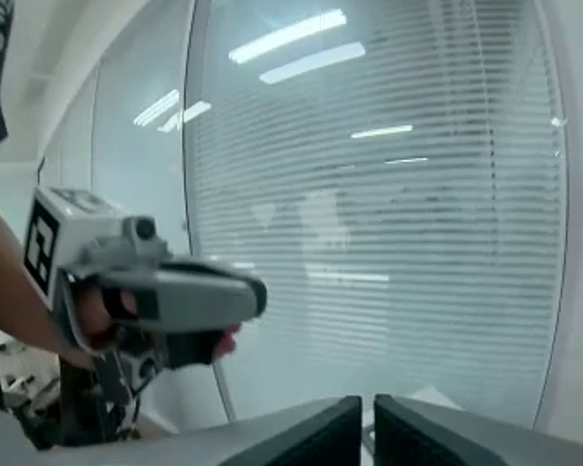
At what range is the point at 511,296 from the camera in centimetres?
41.8

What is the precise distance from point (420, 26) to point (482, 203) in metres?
0.452

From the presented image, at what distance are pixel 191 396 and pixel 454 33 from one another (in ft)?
5.632

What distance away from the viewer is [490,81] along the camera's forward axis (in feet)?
1.376

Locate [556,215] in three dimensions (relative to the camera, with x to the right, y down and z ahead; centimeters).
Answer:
(52.7, -5.5, 35.6)

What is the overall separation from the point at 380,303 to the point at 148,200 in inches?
41.52

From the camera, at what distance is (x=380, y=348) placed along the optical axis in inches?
24.02

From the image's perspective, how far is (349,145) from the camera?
0.618 meters

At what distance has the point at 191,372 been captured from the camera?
1.139 metres

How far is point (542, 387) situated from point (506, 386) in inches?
3.65

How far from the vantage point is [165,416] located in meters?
1.480

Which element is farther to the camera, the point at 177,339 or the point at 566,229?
the point at 566,229

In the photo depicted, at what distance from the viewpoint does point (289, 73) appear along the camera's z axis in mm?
702

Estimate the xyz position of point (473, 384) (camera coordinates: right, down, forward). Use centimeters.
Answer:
(43.1, 37.5, 46.6)

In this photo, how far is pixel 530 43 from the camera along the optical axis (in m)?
0.355

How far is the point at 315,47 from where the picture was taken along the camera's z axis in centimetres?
65.0

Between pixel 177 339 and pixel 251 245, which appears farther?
pixel 251 245

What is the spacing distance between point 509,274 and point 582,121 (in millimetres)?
364

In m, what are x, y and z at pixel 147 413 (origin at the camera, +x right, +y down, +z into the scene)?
(-1.171, 1.280, 1.678)

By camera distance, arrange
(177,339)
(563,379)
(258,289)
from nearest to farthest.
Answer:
(258,289)
(177,339)
(563,379)

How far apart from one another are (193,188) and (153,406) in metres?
1.560

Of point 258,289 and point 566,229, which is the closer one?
point 258,289

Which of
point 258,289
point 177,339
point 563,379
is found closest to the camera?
point 258,289
